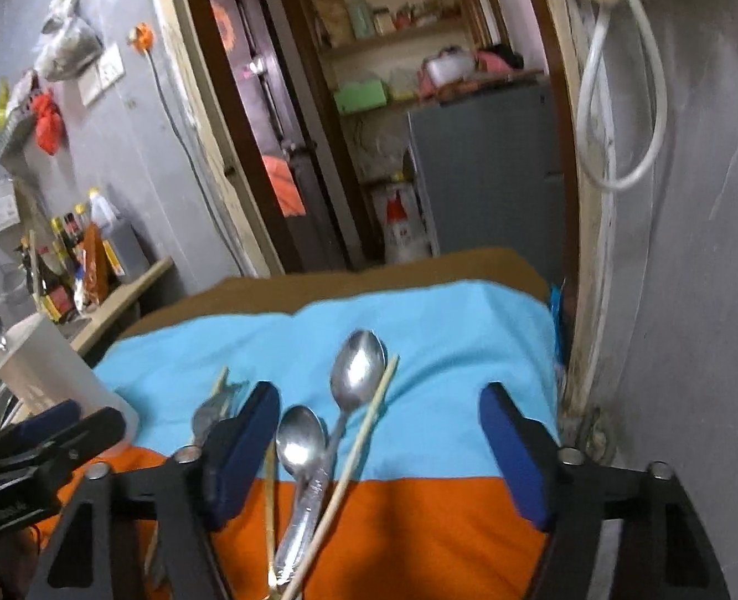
The distance of the gold-coloured spoon at (268, 532) from the point at (574, 93) is about 27.8 inches.
From where the picture was taken, the point at (404, 572) is about 4.7 inches away.
From the lens, the gold-coloured spoon at (268, 532) is about 5.9 inches away.
The range from the camera to the point at (383, 313) is 9.8 inches.
Relative to the camera, the point at (487, 185) sits at a depth of 34.8 inches.
Between the point at (437, 50) and the point at (263, 46), the more distant from the lens is the point at (437, 50).
The estimated depth of the point at (574, 93) from the camera is 17.2 inches.
In this image, the depth of the point at (577, 247) is roughly 25.1 inches.
